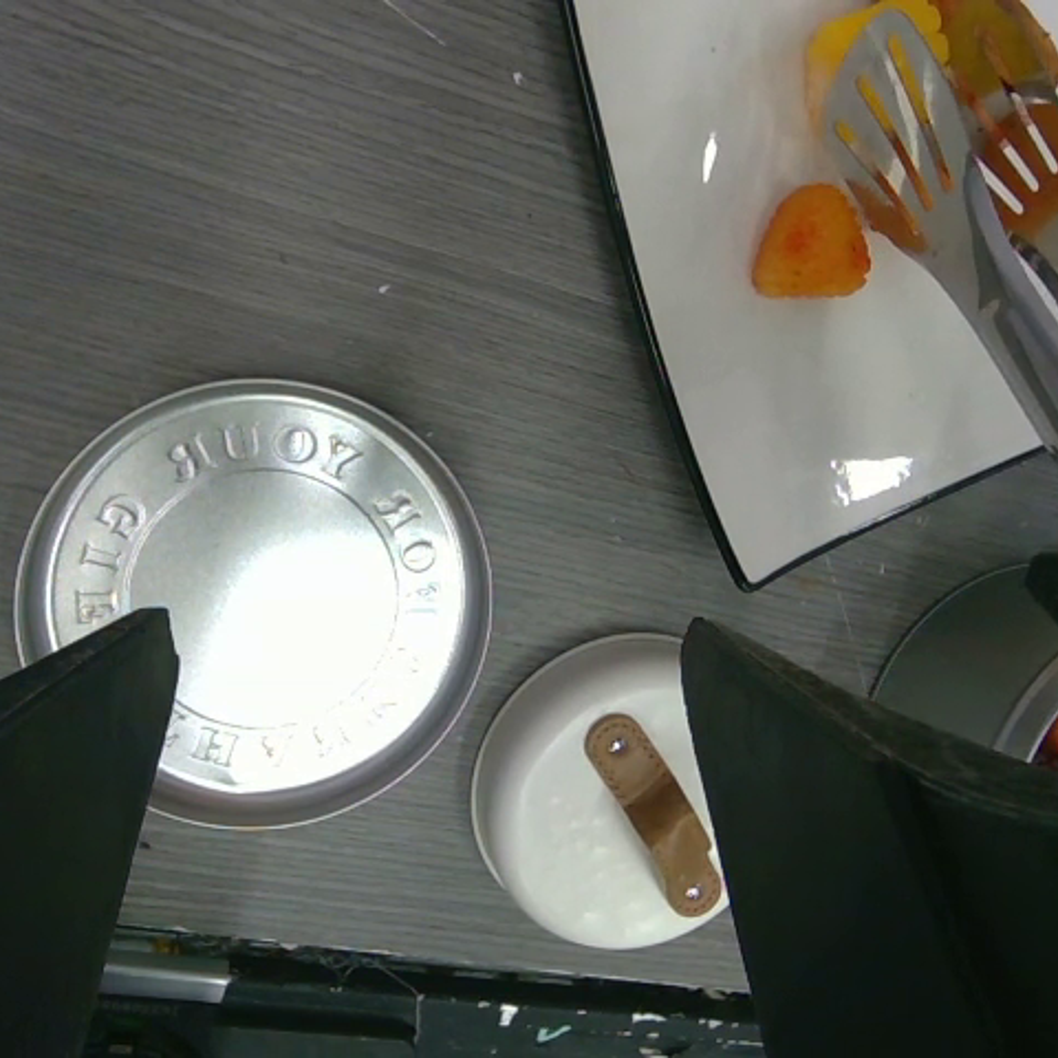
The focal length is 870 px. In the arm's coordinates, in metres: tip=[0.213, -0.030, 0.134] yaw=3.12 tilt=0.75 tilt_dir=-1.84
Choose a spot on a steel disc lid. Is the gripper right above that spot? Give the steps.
Steel disc lid: pixel (303, 538)
Spot straight below the gripper: (342, 527)
Offset right in the image ~ -0.012 m
Offset up in the image ~ -0.003 m
Image right, in the arm's axes = (cos(yaw), sin(yaw)) = (cos(3.12), sin(3.12)) = (-1.000, 0.022)
Image up, in the arm's axes = (-sin(yaw), cos(yaw)) = (-0.022, -1.000)
Move = offset right * image right + offset up * image up = -0.012 * (-1.000, 0.022) + (-0.003) * (-0.022, -1.000) = (0.012, 0.003) m
Target = tip + move = (0.213, -0.030) + (0.012, 0.003) = (0.225, -0.027) m
Length of the move = sqrt(0.012**2 + 0.003**2) = 0.012 m
Lined up (within 0.02 m)? 0.012 < 0.02, so yes
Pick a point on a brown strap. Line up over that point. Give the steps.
Brown strap: pixel (651, 799)
Spot straight below the gripper: (342, 527)
Offset right in the image ~ 0.092 m
Offset up in the image ~ -0.083 m
Image right, in the arm's axes = (cos(yaw), sin(yaw)) = (cos(3.12), sin(3.12)) = (-1.000, 0.022)
Image up, in the arm's axes = (-sin(yaw), cos(yaw)) = (-0.022, -1.000)
Move = offset right * image right + offset up * image up = 0.092 * (-1.000, 0.022) + (-0.083) * (-0.022, -1.000) = (-0.090, 0.085) m
Target = tip + move = (0.213, -0.030) + (-0.090, 0.085) = (0.123, 0.055) m
Length of the move = sqrt((-0.090)**2 + 0.085**2) = 0.124 m
Lined up before moving (within 0.02 m)? 0.124 >= 0.02, so no
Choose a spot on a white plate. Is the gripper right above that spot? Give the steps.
White plate: pixel (558, 843)
Spot straight below the gripper: (342, 527)
Offset right in the image ~ 0.065 m
Offset up in the image ~ -0.101 m
Image right, in the arm's axes = (cos(yaw), sin(yaw)) = (cos(3.12), sin(3.12)) = (-1.000, 0.022)
Image up, in the arm's axes = (-sin(yaw), cos(yaw)) = (-0.022, -1.000)
Move = offset right * image right + offset up * image up = 0.065 * (-1.000, 0.022) + (-0.101) * (-0.022, -1.000) = (-0.063, 0.102) m
Target = tip + move = (0.213, -0.030) + (-0.063, 0.102) = (0.150, 0.072) m
Length of the move = sqrt((-0.063)**2 + 0.102**2) = 0.120 m
Lined up (within 0.02 m)? 0.120 >= 0.02, so no
